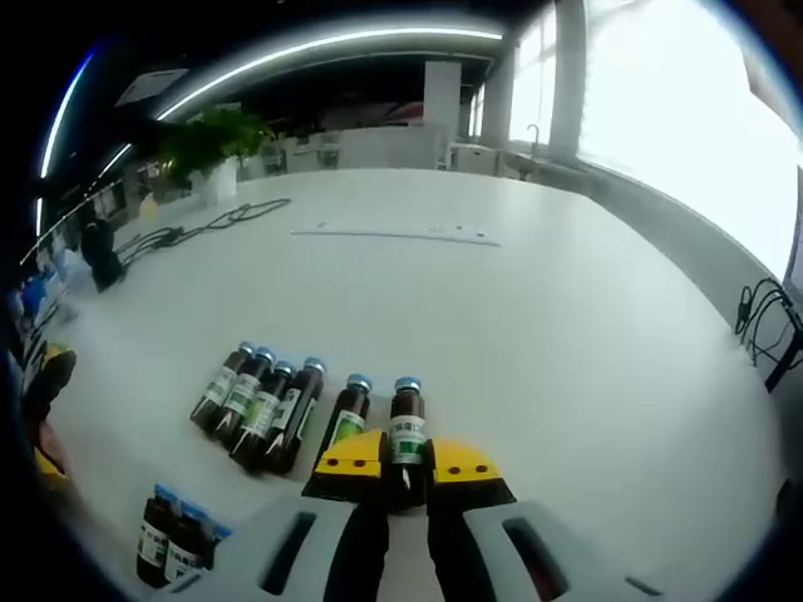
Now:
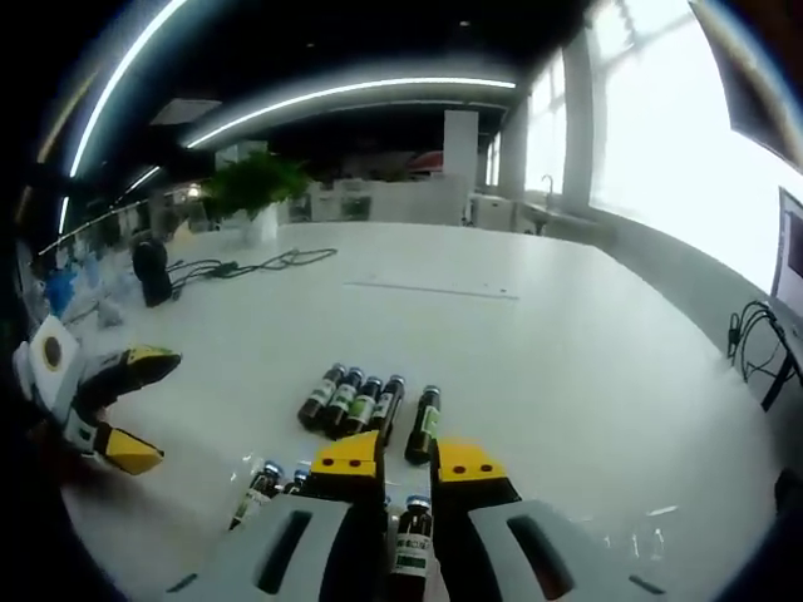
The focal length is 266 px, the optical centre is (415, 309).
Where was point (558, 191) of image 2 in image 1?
[545, 141]
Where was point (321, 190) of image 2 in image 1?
[297, 145]
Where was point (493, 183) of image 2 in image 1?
[476, 134]
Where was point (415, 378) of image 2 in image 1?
[348, 356]
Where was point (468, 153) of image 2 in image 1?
[450, 104]
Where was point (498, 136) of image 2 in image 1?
[482, 87]
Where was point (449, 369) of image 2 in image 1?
[397, 341]
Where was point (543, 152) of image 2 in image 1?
[530, 103]
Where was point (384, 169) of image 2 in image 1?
[362, 122]
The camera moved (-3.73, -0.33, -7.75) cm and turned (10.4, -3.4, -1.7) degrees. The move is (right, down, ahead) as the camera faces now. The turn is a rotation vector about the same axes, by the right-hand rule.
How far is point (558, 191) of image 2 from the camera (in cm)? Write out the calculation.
Match in image 1: (545, 141)
Lens distortion: too large to triangulate
Estimated depth ≈ 201.6 cm
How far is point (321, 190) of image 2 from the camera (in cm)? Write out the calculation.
Match in image 1: (297, 145)
Lens distortion: too large to triangulate
Estimated depth ≈ 385.5 cm
